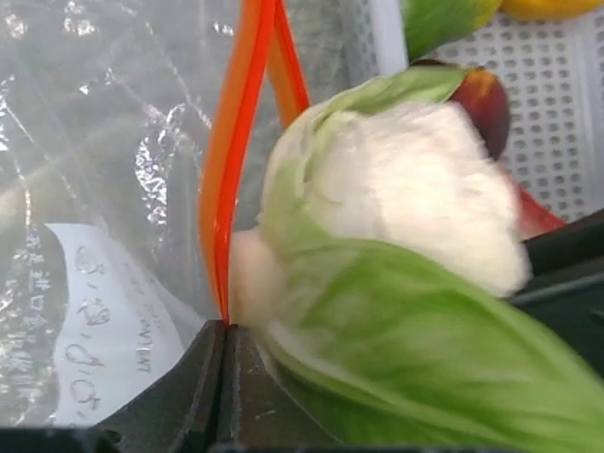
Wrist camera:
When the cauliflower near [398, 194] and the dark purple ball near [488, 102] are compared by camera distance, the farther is the dark purple ball.
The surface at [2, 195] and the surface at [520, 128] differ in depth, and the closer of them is the surface at [2, 195].
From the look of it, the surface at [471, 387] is 108 mm from the camera.
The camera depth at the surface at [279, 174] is 144 mm.
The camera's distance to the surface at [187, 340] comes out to 322 mm.
